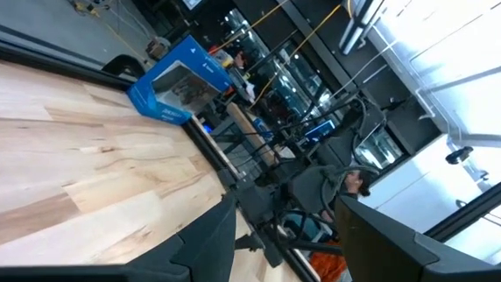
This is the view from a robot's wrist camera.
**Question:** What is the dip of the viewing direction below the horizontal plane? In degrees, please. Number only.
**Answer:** 9

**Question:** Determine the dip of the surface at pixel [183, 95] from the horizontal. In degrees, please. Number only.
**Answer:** 87

